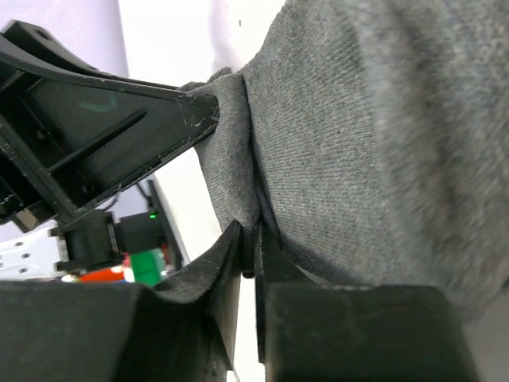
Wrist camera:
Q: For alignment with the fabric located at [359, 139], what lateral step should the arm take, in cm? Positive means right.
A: +3.2
